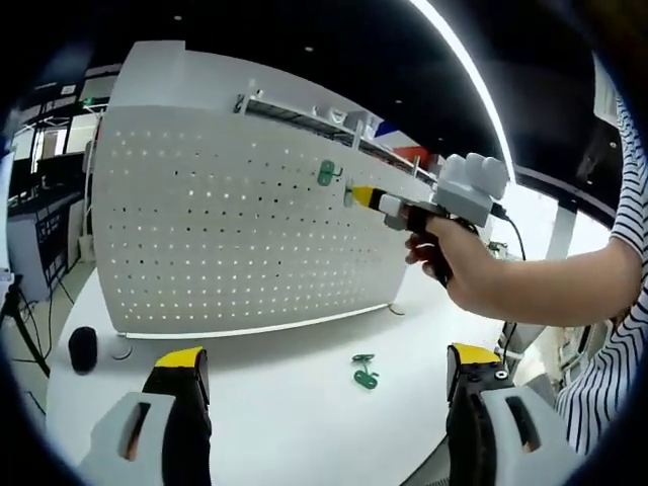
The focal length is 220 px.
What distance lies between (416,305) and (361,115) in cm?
286.5

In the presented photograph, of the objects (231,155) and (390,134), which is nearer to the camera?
(231,155)

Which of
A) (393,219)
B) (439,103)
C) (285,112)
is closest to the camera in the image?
(393,219)

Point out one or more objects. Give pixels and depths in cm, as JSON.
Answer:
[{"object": "white table", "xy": [294, 405], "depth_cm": 25.4}]

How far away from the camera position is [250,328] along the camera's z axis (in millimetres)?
380

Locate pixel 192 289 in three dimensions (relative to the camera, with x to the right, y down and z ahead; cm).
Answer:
(-21.1, 6.3, 28.9)

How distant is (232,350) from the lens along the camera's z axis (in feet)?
1.065

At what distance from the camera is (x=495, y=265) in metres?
0.150

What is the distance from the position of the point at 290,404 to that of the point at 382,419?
0.478ft

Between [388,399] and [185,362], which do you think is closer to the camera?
[185,362]

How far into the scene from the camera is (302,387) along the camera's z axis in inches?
11.50

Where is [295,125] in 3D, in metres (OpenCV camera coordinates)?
(-0.429, -1.732, 2.609)

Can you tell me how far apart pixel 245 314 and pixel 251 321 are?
0.023 meters

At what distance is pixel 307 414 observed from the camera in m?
0.243

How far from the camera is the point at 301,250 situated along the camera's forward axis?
0.376m

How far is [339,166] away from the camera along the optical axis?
1.154 feet

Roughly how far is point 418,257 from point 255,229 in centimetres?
23.4

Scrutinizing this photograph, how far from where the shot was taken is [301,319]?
443 mm
